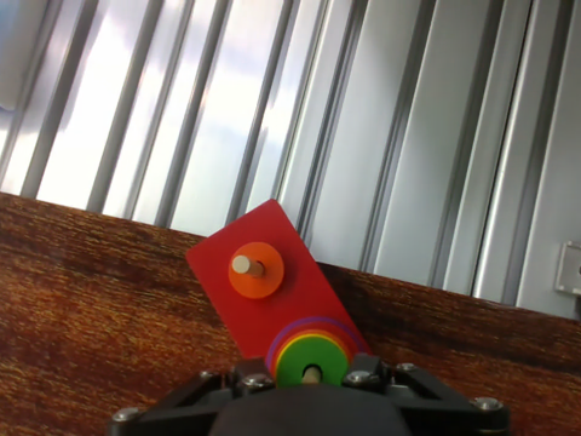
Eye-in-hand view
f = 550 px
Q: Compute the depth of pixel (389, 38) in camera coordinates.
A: 0.32 m
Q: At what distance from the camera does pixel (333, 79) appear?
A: 0.32 m
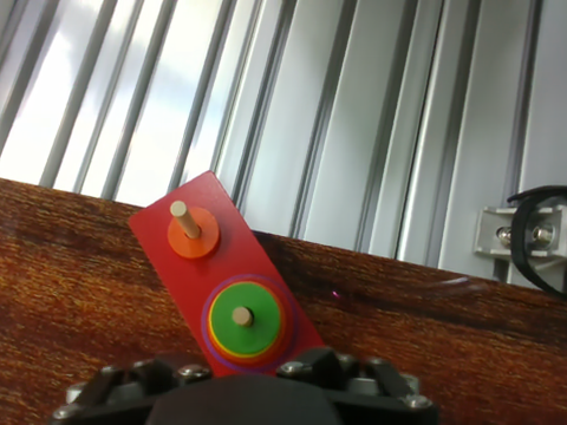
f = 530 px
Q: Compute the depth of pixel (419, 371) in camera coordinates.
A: 0.30 m
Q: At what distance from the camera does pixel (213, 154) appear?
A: 0.33 m
